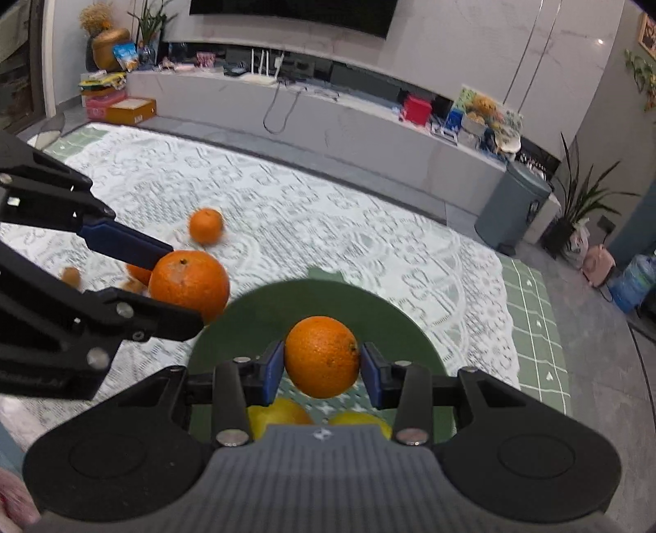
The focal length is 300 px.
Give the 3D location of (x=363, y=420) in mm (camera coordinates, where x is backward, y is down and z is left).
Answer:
(-206, 105, -30)

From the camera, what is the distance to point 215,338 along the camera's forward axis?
8.46 inches

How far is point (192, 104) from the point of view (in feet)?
4.906

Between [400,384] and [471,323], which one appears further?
[471,323]

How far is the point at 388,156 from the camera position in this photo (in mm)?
1434

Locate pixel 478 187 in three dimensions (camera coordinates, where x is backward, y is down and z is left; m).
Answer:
(-1.378, -0.453, -0.792)

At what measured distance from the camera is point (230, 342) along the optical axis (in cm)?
23.5

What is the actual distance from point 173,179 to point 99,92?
183.2 centimetres

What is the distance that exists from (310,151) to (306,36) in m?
0.696

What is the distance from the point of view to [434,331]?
1.156ft

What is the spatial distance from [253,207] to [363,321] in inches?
10.36

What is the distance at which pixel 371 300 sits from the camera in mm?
259

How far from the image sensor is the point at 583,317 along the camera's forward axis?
3.780 feet

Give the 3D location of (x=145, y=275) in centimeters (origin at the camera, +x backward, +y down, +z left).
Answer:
(-28.7, -0.1, 18.8)

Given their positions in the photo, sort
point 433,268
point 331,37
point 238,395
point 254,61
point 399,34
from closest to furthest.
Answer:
point 238,395 < point 433,268 < point 399,34 < point 331,37 < point 254,61

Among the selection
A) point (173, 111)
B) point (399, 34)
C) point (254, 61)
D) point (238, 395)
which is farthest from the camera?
point (173, 111)

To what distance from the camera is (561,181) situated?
1.335 meters

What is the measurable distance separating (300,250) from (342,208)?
0.430 feet

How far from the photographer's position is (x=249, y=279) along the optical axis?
1.141 feet

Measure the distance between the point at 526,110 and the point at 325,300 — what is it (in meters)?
1.726

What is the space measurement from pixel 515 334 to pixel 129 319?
0.458 meters

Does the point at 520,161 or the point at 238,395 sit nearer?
the point at 238,395
